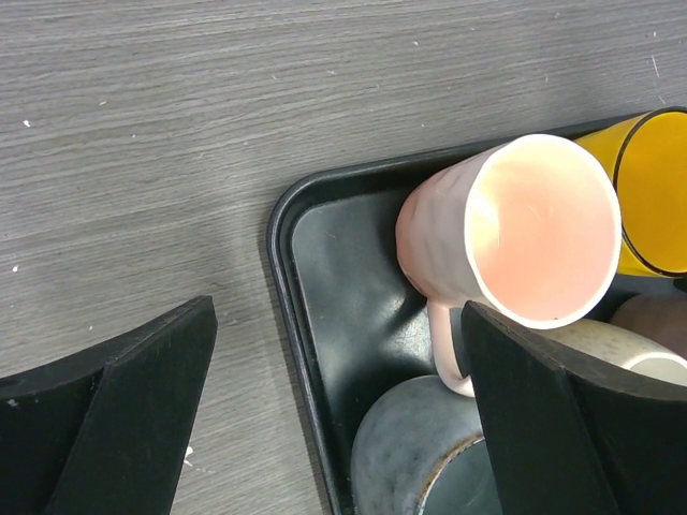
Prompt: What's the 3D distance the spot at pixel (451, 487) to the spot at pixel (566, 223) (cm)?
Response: Straight line: 16.1 centimetres.

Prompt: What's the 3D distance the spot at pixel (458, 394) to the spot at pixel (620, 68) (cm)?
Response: Straight line: 28.5 centimetres.

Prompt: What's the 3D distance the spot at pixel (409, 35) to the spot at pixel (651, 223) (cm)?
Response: Straight line: 18.8 centimetres.

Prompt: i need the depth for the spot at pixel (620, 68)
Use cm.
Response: Roughly 31.6 centimetres.

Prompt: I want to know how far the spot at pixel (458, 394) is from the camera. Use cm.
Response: 20.2 centimetres from the camera.

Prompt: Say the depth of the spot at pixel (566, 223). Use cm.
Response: Around 21.8 centimetres.

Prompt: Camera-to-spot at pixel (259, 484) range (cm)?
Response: Roughly 24.0 centimetres.

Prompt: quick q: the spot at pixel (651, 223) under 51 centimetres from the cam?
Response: Yes.

